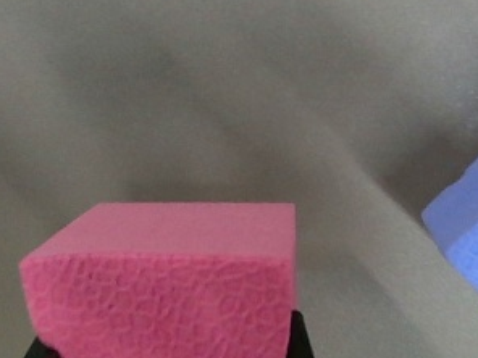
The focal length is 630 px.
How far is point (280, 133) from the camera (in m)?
0.223
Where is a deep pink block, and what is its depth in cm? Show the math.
Location: (165, 300)
Edge pixels: (58, 350), (285, 350)
Size in the image = 285 − 58 = 227 px
True size ≈ 5.0 cm
Depth = focal length × true size / size in the image = 630 × 5.0 / 227 = 13.9 cm
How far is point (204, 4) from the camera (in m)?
0.229
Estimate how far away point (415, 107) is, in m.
0.212
